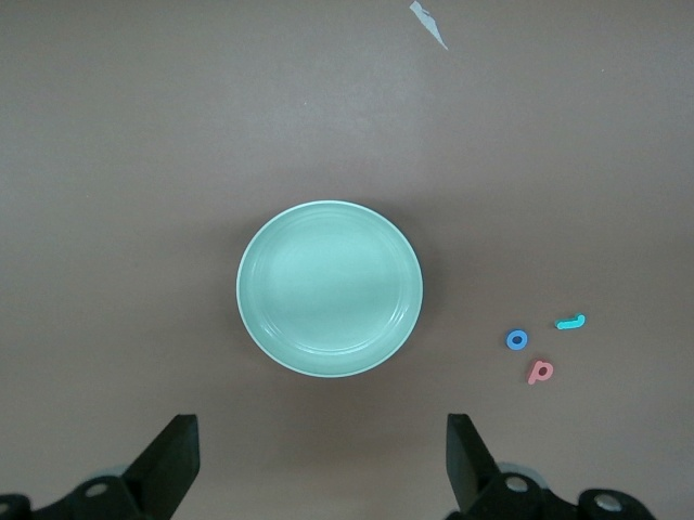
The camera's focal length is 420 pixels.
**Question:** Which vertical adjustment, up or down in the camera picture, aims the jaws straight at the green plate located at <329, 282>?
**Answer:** up

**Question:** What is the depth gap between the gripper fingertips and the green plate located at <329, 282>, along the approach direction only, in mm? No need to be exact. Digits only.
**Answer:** 305

